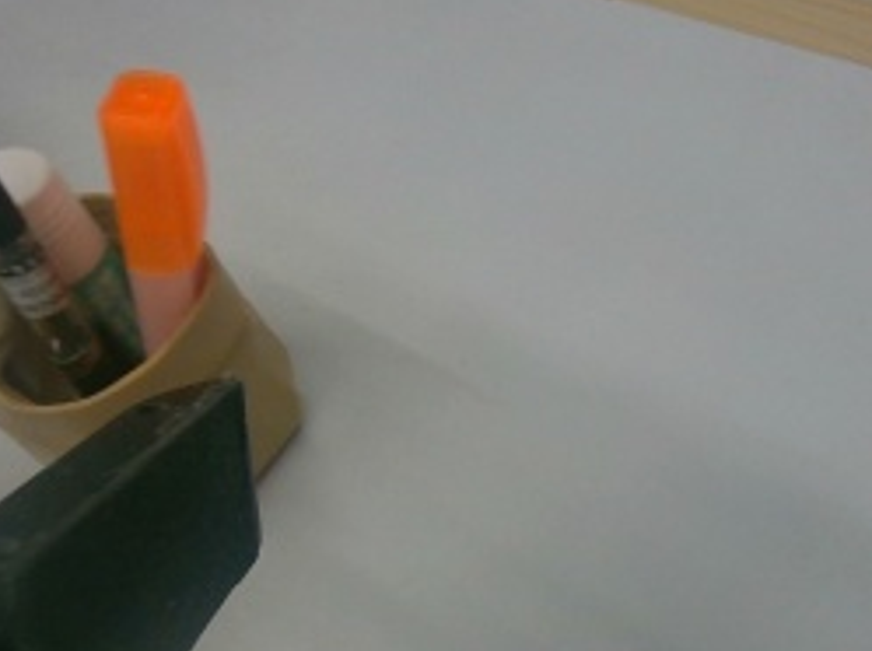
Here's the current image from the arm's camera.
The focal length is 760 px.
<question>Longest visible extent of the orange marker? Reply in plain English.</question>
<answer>In real life, the orange marker is about 5.8 cm long.</answer>
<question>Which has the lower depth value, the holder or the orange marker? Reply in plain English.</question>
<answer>Looking at the holder and the orange marker, the camera sits closer to the orange marker.</answer>
